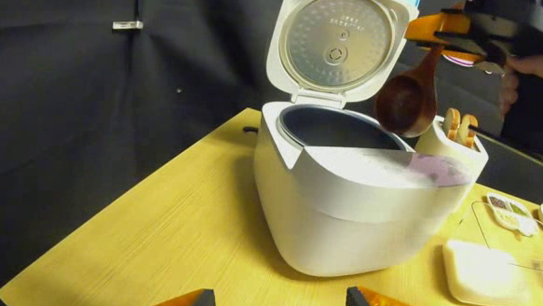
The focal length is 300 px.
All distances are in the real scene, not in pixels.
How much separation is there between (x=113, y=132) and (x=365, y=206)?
33.16 inches

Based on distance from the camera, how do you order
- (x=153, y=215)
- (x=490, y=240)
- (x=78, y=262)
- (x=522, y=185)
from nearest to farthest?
(x=78, y=262) → (x=153, y=215) → (x=490, y=240) → (x=522, y=185)

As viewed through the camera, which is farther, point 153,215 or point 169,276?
point 153,215

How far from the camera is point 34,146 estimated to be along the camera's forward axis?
1.929 feet

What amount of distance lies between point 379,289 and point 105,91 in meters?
0.86

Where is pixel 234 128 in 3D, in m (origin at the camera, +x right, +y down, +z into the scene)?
(-0.094, -0.071, 0.746)

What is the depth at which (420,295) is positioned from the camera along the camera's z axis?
13.15 inches

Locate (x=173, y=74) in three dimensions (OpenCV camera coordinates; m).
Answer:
(-0.300, -0.274, 0.849)

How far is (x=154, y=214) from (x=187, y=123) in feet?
1.88

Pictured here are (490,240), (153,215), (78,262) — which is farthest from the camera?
(490,240)

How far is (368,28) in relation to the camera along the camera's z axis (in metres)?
0.44

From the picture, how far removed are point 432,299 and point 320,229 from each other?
23.1 centimetres

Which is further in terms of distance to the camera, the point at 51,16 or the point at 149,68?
the point at 149,68

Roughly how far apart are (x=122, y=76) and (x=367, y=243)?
2.764 feet

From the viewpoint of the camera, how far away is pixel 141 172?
3.082 ft

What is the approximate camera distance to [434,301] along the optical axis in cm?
32.2

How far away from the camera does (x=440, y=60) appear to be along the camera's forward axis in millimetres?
686

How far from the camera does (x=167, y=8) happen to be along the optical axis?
0.75m

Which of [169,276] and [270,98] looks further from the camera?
[270,98]

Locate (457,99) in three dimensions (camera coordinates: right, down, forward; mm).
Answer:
(522, -175, 708)

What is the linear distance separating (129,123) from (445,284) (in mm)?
974

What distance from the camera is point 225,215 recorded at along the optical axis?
0.43m

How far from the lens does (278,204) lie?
0.35 m
